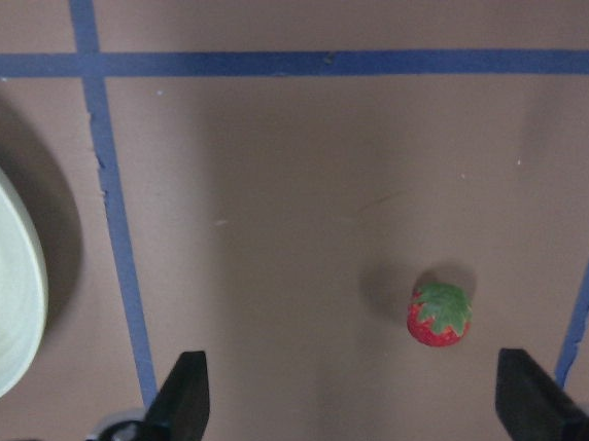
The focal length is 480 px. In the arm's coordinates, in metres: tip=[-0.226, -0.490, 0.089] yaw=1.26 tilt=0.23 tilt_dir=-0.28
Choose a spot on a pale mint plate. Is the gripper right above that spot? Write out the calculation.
Pale mint plate: pixel (11, 262)
Where the gripper would land: (341, 248)
Offset right in the picture: about -0.157 m
Offset up in the picture: about 0.001 m
Picture right, in the arm's axes = (cos(yaw), sin(yaw)) = (cos(1.26), sin(1.26)) = (0.306, 0.952)
Picture up, in the arm's axes = (-sin(yaw), cos(yaw)) = (-0.952, 0.306)
Move = offset right * picture right + offset up * picture up = -0.157 * (0.306, 0.952) + 0.001 * (-0.952, 0.306) = (-0.049, -0.149) m
Goal = tip + move = (-0.226, -0.490) + (-0.049, -0.149) = (-0.275, -0.639) m
Distance to move = sqrt((-0.049)^2 + (-0.149)^2) = 0.157 m
Lined up (within 0.02 m)? 0.157 >= 0.02, so no
